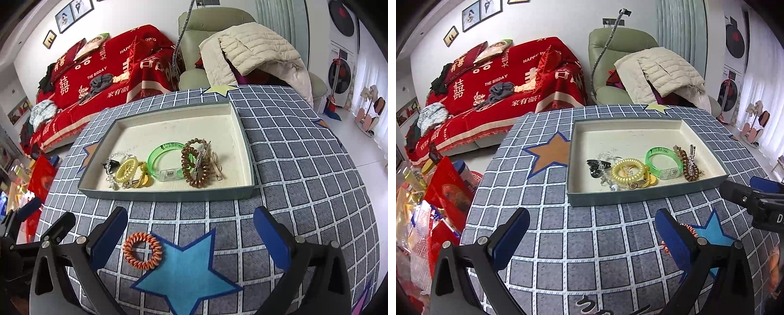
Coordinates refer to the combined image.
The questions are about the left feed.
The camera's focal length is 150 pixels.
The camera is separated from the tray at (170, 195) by 7 inches.
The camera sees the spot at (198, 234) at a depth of 7 inches.
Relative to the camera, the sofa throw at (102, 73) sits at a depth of 48 inches.
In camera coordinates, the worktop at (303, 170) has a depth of 8 inches.
